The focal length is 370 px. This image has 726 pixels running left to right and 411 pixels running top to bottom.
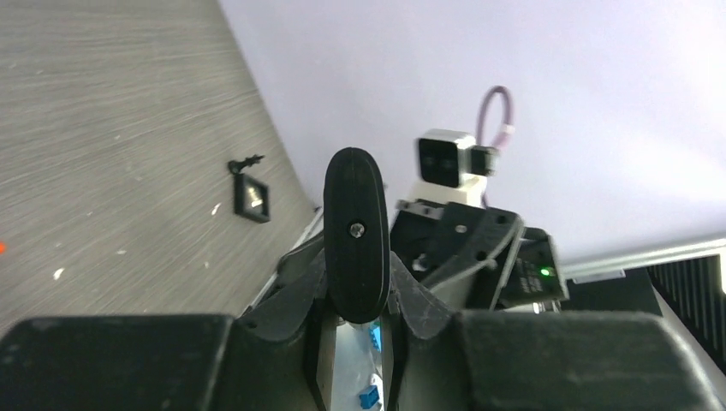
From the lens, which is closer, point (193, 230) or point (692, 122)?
point (193, 230)

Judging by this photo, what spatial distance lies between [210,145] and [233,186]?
0.241 ft

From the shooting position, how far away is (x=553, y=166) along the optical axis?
75.6cm

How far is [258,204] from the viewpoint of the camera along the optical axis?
633 millimetres

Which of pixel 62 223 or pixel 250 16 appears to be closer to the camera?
pixel 62 223

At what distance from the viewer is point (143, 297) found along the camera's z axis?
1.355ft

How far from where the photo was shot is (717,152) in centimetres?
68.4

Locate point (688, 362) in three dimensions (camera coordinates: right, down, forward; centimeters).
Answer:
(2.9, 1.4, 3.3)

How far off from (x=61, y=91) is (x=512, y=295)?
1.620 ft

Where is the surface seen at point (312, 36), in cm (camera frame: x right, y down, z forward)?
(-10.1, -33.6, 72.7)

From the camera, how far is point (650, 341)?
3.3 cm

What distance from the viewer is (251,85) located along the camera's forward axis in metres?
0.745

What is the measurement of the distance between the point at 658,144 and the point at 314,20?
702 mm

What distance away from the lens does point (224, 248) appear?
0.553m

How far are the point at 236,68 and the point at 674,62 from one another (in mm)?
790

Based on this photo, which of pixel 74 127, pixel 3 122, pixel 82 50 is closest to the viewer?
pixel 3 122

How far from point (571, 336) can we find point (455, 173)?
0.277m

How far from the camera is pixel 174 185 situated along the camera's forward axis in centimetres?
49.5

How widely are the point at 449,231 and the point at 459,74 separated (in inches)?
20.89

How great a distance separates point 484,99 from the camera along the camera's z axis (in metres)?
0.727

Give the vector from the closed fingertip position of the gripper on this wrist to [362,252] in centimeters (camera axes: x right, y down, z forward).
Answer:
(0.3, -0.7, -5.9)

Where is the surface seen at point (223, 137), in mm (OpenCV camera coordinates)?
(-234, -116, 620)

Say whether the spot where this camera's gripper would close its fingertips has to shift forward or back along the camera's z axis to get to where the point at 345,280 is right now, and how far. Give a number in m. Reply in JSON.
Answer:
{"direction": "back", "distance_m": 0.059}

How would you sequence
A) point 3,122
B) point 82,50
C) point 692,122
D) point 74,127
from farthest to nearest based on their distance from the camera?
point 692,122, point 82,50, point 74,127, point 3,122

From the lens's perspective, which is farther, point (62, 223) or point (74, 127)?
point (74, 127)

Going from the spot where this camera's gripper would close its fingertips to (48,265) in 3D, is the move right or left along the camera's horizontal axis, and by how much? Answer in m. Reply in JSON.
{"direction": "left", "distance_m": 0.286}

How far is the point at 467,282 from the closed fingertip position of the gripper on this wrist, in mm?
119
